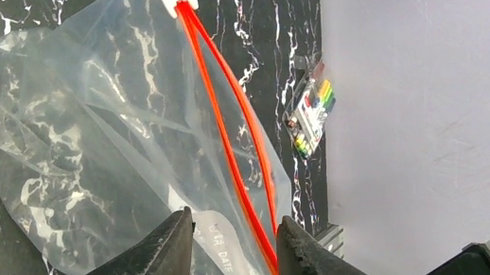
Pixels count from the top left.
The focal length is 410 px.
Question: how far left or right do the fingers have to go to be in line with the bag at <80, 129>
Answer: From here, 13 centimeters to the left.

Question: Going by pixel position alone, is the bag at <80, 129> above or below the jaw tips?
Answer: The bag at <80, 129> appears above the jaw tips in the image.

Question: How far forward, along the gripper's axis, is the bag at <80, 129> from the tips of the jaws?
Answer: 16 centimeters from the fingertips.

